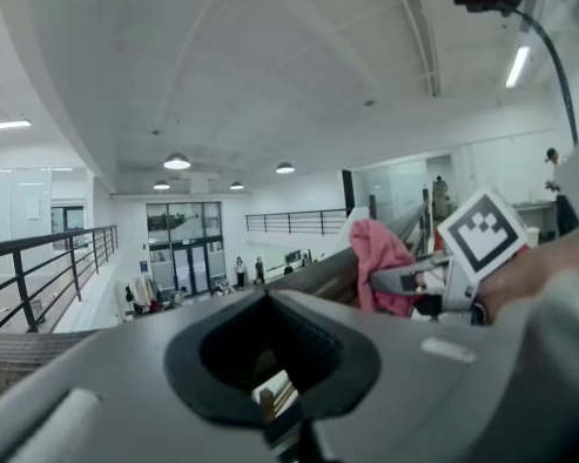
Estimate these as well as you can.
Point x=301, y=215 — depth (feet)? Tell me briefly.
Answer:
It's roughly 20.8 feet from the lens.
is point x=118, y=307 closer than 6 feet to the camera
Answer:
Nope
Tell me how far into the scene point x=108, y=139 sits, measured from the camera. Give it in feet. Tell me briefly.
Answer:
Looks like 7.2 feet.
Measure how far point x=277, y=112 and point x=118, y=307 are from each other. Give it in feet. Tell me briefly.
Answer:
The distance is about 26.9 feet.
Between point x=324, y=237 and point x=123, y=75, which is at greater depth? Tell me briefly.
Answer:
Farther: point x=324, y=237
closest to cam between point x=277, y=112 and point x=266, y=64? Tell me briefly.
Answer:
Going with point x=266, y=64.
